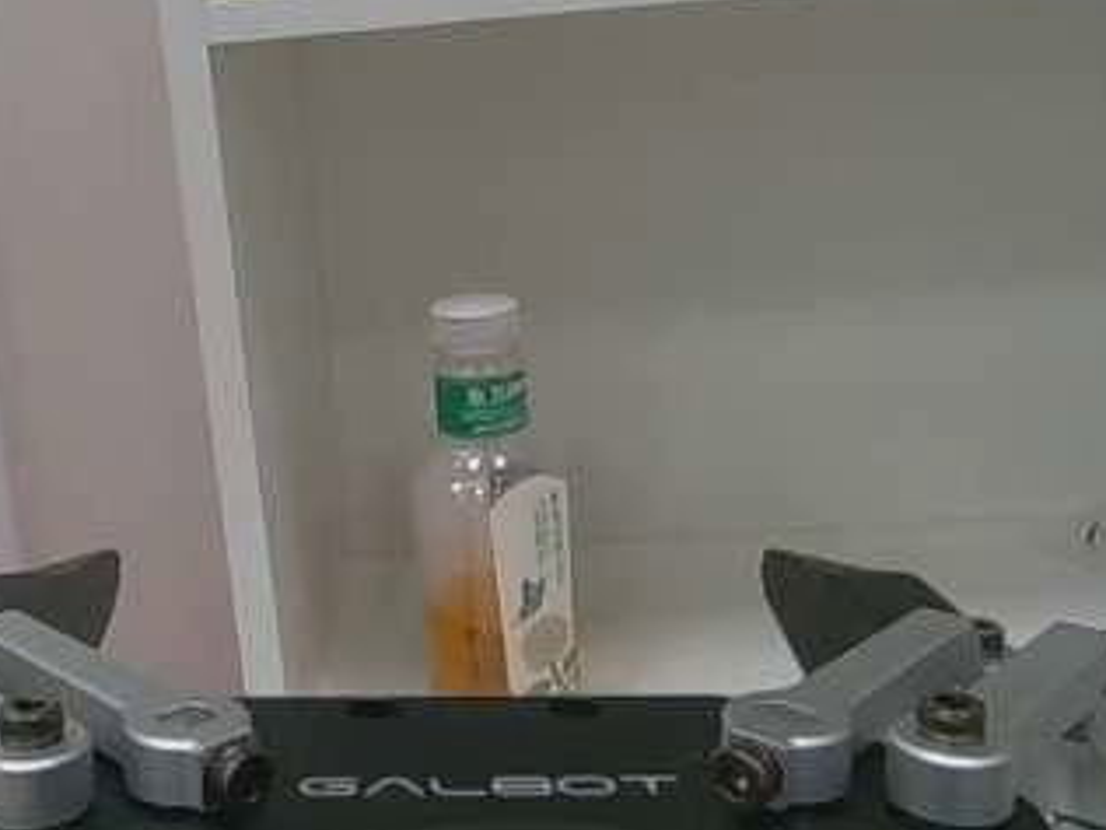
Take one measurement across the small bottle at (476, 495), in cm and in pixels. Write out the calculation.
Real size ≈ 7.1 cm
Edge pixels: (413, 500), (566, 489)
Apparent size = √((566 − 413)² + (500 − 489)²) = 153 px
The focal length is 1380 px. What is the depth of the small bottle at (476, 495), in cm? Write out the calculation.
Depth = focal length × real size / apparent size = 1380 × 7.1 / 153 = 64.0 cm
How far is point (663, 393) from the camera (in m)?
0.815
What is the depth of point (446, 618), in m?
0.627
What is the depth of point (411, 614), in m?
0.766
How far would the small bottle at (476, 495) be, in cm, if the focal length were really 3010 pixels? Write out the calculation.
Depth = focal length × real size / apparent size = 3010 × 7.1 / 153 = 139.7 cm
